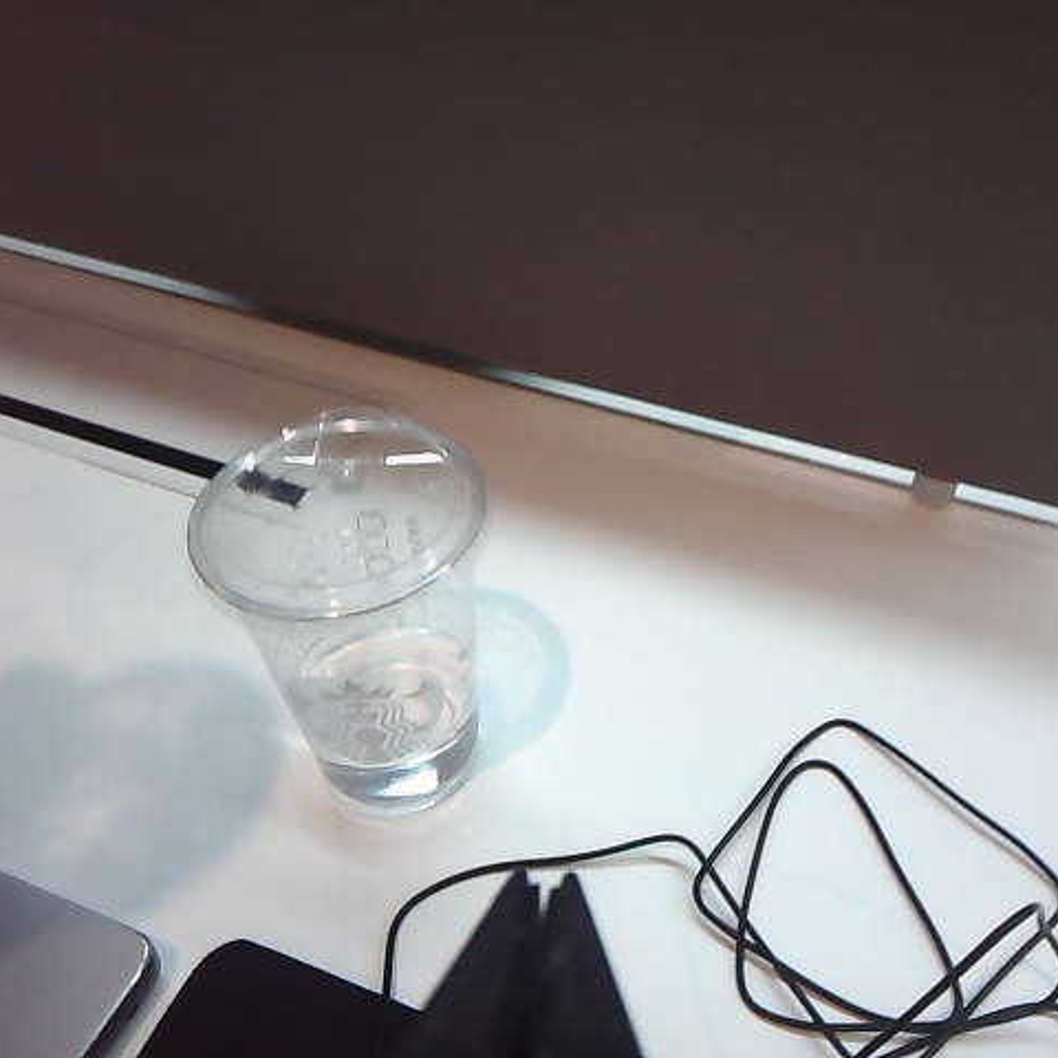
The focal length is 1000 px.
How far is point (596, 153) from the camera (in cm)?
46.2
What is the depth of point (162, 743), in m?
0.436
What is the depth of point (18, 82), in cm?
57.1
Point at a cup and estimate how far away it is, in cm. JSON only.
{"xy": [333, 534], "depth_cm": 32.5}
